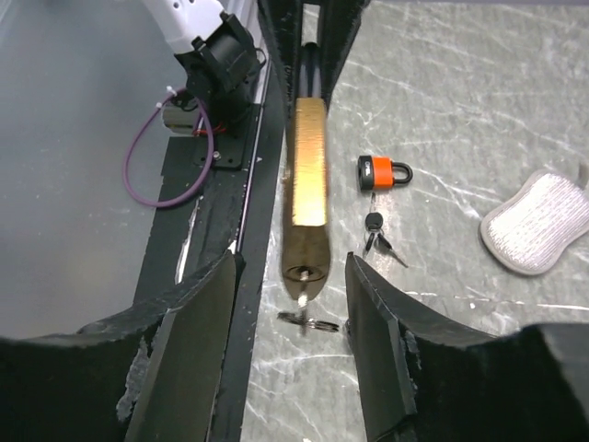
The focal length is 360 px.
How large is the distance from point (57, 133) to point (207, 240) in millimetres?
309

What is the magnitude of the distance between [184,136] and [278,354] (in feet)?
1.098

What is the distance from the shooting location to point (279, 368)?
1.360 feet

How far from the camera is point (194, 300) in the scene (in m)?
0.097

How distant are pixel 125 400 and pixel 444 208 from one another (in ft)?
1.549

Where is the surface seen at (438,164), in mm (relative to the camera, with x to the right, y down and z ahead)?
(191, -76, 502)

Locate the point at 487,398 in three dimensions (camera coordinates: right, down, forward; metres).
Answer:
(0.021, 0.021, 0.041)

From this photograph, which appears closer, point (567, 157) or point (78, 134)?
point (567, 157)

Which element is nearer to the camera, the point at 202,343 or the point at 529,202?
the point at 202,343

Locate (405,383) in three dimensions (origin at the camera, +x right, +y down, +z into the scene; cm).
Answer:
(1.8, 2.9, 6.2)

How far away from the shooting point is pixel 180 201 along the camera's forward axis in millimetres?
488

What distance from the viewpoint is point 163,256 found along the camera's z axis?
1.533ft

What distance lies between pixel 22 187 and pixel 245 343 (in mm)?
399

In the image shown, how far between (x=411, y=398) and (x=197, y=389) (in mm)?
62

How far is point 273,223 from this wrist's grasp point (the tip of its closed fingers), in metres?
0.340

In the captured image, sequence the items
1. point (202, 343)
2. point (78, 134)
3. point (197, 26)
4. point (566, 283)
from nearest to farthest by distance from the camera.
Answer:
1. point (202, 343)
2. point (197, 26)
3. point (566, 283)
4. point (78, 134)

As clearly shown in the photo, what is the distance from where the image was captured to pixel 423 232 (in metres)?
0.466

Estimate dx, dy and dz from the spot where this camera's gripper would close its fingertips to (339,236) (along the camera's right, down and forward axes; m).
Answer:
(0.055, 0.004, 0.322)

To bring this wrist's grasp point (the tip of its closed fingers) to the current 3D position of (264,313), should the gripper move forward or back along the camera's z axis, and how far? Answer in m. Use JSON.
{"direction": "forward", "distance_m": 0.289}

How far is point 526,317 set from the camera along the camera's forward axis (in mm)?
421

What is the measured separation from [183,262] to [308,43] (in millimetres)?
368

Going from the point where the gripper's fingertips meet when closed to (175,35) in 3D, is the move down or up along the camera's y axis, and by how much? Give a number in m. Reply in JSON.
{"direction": "up", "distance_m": 0.222}

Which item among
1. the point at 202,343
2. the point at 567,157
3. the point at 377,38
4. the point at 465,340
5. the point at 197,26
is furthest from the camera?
the point at 377,38

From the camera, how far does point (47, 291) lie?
1.504 feet

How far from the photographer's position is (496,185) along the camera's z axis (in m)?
0.485

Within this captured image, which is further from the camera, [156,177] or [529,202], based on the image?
[156,177]

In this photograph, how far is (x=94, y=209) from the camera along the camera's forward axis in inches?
19.63
